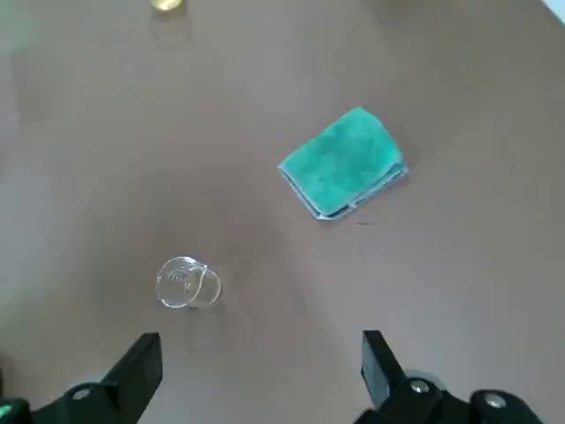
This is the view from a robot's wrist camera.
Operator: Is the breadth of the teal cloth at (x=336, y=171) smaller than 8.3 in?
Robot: yes
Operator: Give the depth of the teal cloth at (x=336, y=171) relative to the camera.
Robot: 46.8 cm
